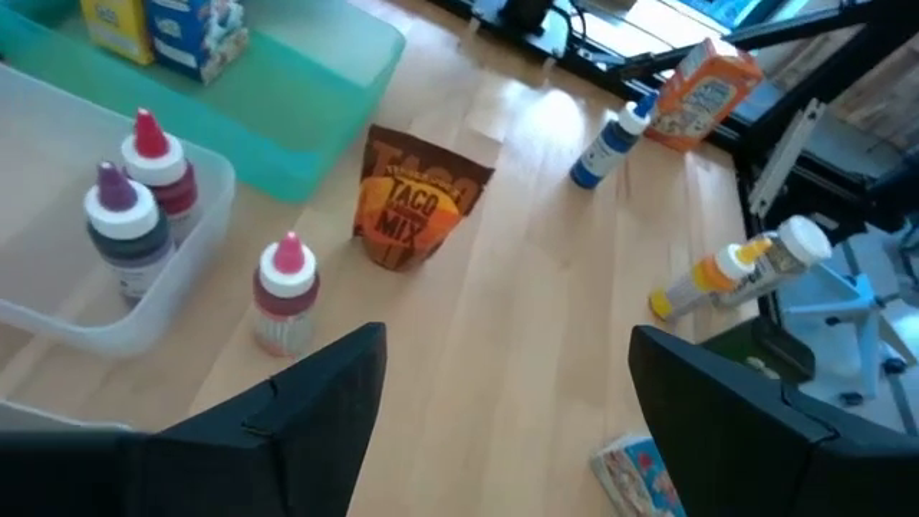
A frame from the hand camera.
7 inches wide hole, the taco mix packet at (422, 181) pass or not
Yes

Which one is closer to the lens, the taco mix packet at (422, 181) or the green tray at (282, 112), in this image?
The taco mix packet

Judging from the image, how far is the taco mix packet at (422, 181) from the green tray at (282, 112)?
Approx. 190 millimetres

